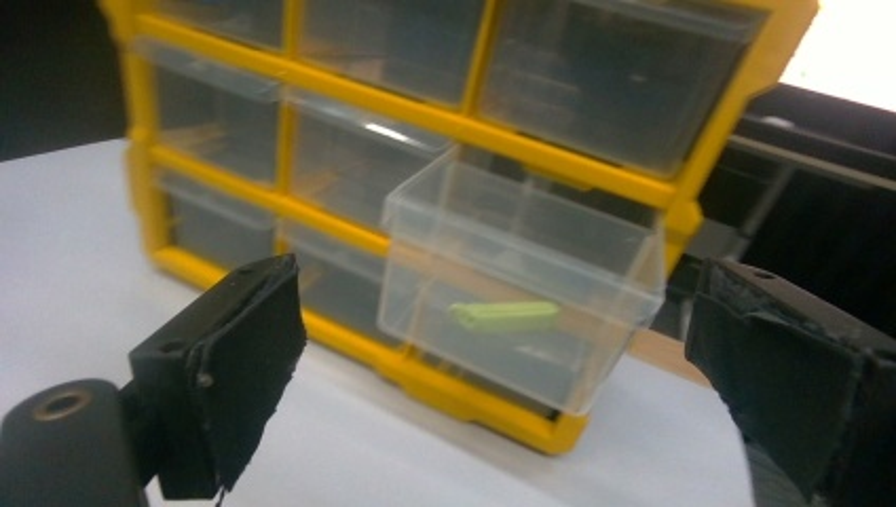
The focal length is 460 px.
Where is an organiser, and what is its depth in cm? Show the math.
Position in the image: (525, 286)
Endpoints: (391, 239), (634, 327)
Size in pixels = √((634 − 391)² + (327 − 239)²) = 258 px
Real size ≈ 10.9 cm
Depth = focal length × real size / size in pixels = 460 × 10.9 / 258 = 19.4 cm
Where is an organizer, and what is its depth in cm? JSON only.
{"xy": [512, 123], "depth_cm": 25.7}
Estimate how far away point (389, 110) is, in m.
0.27
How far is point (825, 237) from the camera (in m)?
1.78
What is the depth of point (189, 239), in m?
0.40
